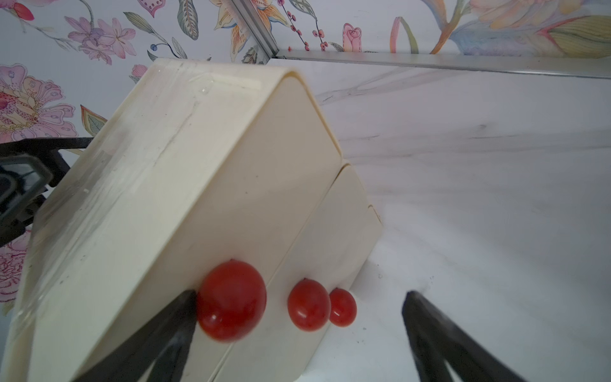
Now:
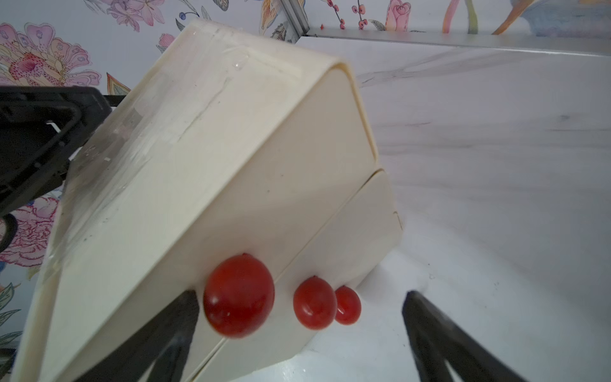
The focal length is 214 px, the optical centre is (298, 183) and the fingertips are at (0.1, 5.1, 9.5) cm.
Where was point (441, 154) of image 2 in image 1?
[389, 164]
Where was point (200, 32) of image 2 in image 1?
[165, 69]
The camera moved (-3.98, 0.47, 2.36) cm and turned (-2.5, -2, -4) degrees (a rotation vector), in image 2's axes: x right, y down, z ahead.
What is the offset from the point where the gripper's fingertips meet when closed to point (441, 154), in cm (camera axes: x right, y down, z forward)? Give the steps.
Same point in image 1: (389, 164)
Lens distortion: small
With the camera's turn undone = (389, 164) rotated by (2.5, 2, 4) degrees = (400, 161)
Shift in x = 400 - 441 = -41 px
Pixels from centre = 400 - 298 = 102 px
Depth = (focal length * move right - pixels from centre * move ahead) / shift = (214 * (-3.98) - 102 * 2.36) / (-41) = (-851.72 - 240.72) / (-41) = -1092.44 / (-41) = 26.6 cm
Right of the camera: about 17.9 cm
Down from the camera: about -3.3 cm
Offset = (right, down, depth) - fingertips = (17.9, -3.3, 26.6) - (0.1, 5.1, 9.5) = (17.8, -8.4, 17.1) cm
Is that point where the fingertips would close? no
